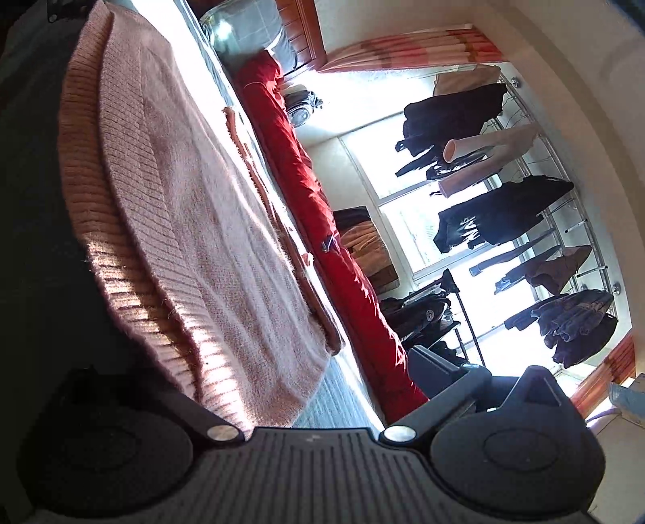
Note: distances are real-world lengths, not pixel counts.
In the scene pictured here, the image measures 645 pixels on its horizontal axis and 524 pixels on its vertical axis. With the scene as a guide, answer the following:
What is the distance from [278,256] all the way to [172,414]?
0.328m

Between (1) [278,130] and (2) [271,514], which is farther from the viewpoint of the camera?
(1) [278,130]

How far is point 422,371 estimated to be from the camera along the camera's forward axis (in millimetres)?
110

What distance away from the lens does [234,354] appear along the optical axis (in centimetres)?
17.5

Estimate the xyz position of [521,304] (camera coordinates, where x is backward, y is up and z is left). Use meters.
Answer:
(-2.401, -0.260, -2.033)

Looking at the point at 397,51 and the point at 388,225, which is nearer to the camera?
the point at 397,51

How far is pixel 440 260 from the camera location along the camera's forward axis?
2628 millimetres

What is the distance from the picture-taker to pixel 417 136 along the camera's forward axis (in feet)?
6.735

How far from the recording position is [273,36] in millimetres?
1082

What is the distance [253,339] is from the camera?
0.211 m

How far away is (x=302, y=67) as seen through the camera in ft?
5.064

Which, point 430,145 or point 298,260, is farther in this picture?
point 430,145

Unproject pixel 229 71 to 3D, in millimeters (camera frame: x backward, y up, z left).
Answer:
(-1122, 959, 383)

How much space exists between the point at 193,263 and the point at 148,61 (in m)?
0.221

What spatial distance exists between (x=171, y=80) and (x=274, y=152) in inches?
32.84

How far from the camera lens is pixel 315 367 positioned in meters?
0.305

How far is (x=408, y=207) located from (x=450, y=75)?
4.365ft

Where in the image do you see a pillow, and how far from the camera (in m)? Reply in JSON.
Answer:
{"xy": [241, 24], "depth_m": 0.920}
